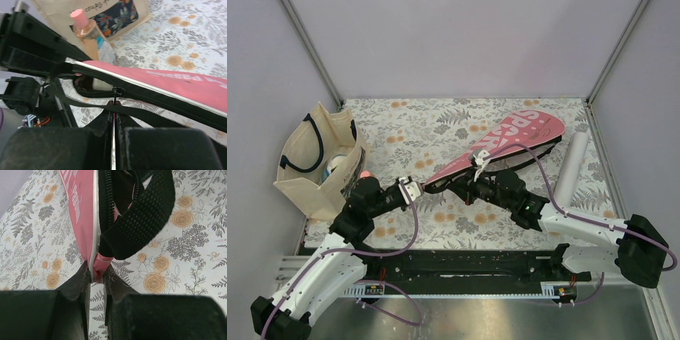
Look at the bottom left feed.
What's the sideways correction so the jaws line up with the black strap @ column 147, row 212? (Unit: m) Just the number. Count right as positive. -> 0.025
